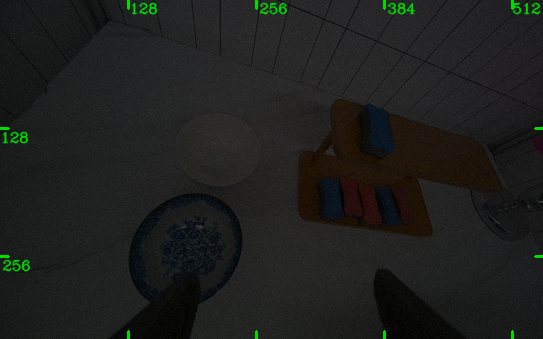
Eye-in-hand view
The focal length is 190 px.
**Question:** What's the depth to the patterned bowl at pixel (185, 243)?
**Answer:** 26.1 cm

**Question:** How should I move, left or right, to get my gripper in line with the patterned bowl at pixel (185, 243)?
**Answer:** left

